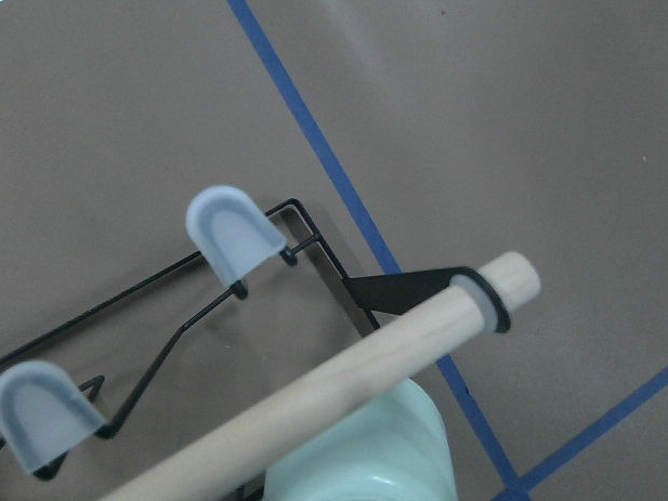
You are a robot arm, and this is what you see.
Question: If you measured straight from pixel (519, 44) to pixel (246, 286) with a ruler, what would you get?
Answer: In the real scene, pixel (519, 44) and pixel (246, 286) are separated by 24.3 centimetres, point to point.

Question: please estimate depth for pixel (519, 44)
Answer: From the lens, pixel (519, 44) is about 34.0 centimetres away.

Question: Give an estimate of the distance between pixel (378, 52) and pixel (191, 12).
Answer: Pixel (191, 12) lies at a distance from pixel (378, 52) of about 11.7 centimetres.

